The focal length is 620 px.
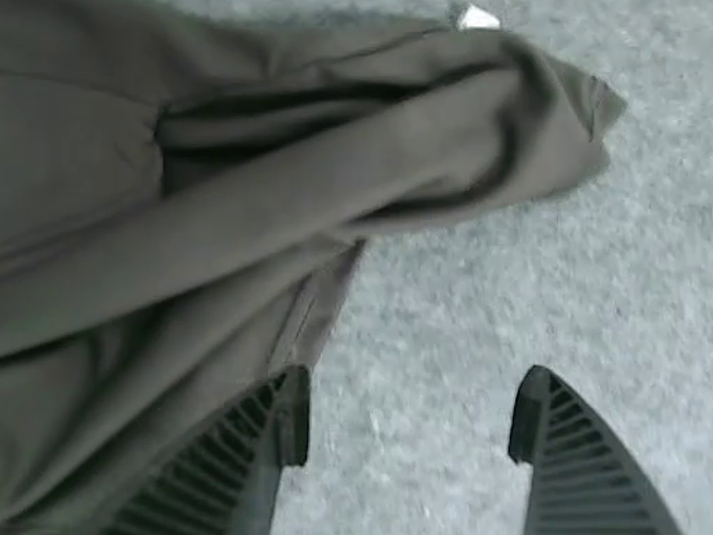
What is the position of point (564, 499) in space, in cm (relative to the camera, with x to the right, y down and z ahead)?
(3.1, 3.4, 9.0)

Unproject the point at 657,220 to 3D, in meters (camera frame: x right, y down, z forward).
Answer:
(0.124, -0.019, 0.252)

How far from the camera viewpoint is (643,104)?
25.5 cm

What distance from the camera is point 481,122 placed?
24.2cm

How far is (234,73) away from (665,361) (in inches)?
8.04

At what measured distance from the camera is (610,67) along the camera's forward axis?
0.256 metres

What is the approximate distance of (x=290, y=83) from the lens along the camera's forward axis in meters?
0.234

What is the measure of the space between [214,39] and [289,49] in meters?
0.028

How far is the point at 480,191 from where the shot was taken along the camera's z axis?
0.246 m

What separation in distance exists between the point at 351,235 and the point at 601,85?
12.0 cm

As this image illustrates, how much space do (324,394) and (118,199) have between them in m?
0.108

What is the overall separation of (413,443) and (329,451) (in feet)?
0.112

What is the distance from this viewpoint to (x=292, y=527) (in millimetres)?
250

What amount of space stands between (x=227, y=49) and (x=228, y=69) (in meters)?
0.011

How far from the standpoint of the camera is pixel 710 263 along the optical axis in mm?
251

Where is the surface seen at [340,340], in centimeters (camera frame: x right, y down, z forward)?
(-0.6, 3.0, 25.3)

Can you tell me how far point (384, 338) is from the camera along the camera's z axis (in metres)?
0.253

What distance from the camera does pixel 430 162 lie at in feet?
0.781
